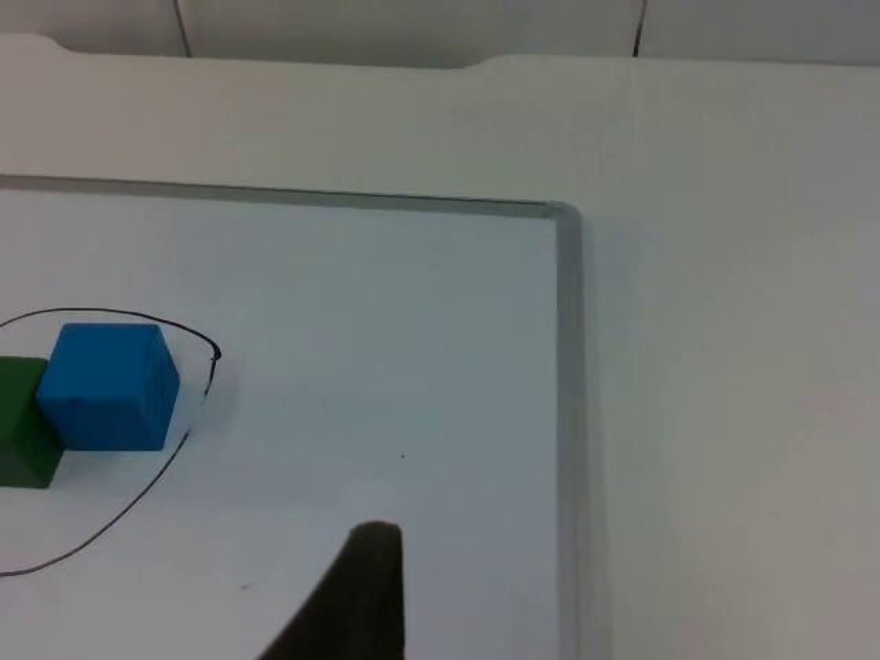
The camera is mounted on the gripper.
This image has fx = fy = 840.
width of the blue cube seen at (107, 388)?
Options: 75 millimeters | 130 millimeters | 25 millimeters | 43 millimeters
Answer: 75 millimeters
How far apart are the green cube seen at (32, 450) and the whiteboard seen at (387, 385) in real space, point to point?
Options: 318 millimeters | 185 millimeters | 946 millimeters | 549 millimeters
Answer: 185 millimeters
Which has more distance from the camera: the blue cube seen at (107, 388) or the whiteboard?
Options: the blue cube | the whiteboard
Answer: the whiteboard
